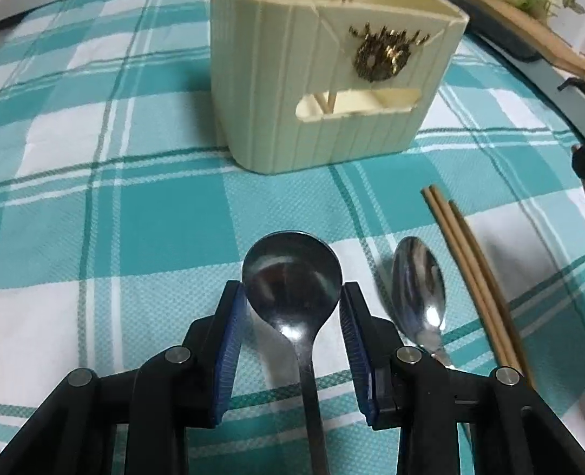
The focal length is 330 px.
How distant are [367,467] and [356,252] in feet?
0.418

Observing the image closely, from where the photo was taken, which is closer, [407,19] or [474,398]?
[474,398]

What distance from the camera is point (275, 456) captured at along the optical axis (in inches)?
5.41

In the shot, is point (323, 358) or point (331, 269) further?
point (323, 358)

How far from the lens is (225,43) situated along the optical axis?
0.176 metres

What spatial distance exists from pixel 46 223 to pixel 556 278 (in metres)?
0.393

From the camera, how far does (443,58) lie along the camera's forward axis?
187mm

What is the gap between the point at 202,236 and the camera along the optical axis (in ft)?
0.653

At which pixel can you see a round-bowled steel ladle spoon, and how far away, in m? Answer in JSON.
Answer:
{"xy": [292, 276], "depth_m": 0.119}

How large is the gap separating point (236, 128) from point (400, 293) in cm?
14.4

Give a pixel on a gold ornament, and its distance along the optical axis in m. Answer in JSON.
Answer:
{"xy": [382, 51], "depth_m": 0.164}

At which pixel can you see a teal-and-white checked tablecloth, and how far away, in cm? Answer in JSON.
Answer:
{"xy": [76, 196], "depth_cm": 20.0}

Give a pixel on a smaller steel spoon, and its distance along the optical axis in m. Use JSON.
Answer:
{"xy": [419, 290], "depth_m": 0.172}

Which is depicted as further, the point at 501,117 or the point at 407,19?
the point at 501,117

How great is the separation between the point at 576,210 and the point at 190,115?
402 mm

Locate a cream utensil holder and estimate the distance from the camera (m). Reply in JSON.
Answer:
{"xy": [325, 65], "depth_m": 0.164}

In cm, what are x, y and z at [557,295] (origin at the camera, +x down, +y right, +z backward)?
(5.3, 21.4, -20.6)

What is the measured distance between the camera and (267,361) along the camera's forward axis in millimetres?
164

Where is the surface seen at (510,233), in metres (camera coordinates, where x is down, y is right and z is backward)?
(0.000, 0.179, -0.233)

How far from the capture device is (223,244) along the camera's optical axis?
0.649 feet

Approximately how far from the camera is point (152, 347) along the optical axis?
6.23 inches

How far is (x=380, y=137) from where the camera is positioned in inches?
9.30
